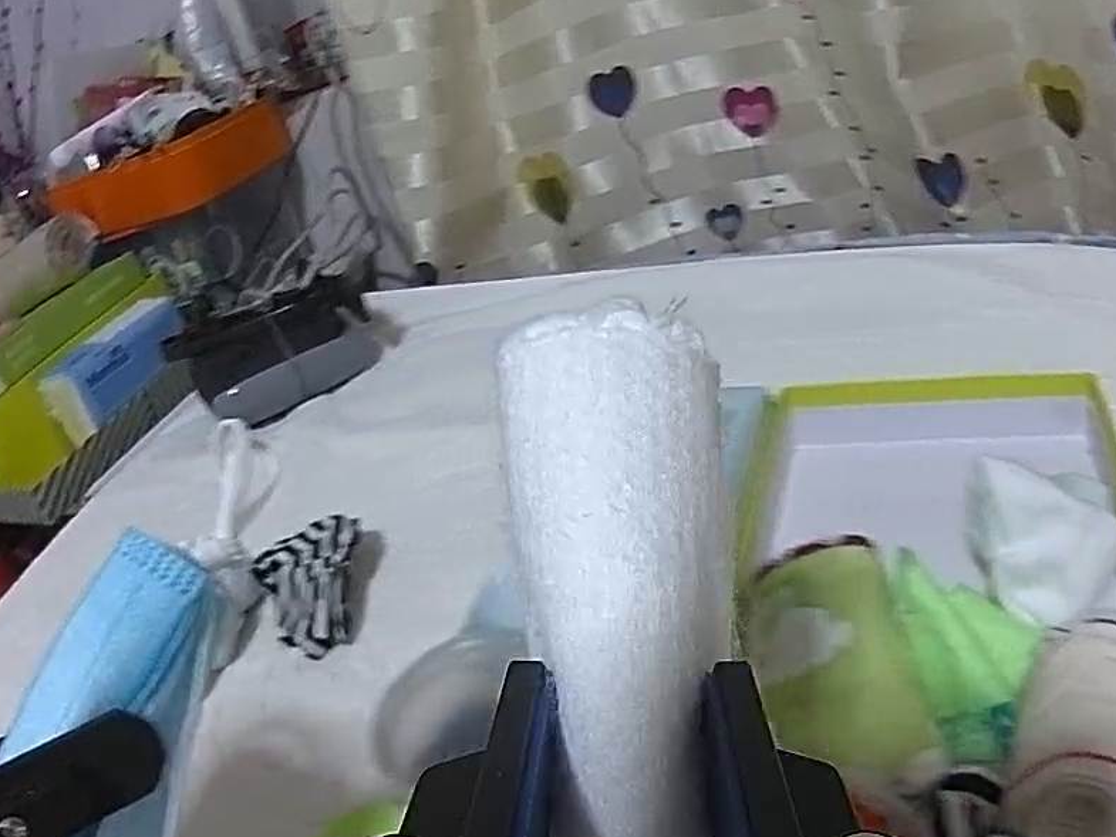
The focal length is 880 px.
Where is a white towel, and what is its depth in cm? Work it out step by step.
Position in the image: (612, 392)
Edges: (532, 642), (727, 628)
Size in the image = sqrt((727 - 532)**2 + (642 - 628)**2) = 196 px
Real size ~ 2.7 cm
Depth = focal length * real size / size in the image = 880 * 2.7 / 196 = 12.1 cm
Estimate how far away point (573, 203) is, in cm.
79.1
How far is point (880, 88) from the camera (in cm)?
66.9
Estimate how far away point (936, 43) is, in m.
0.630
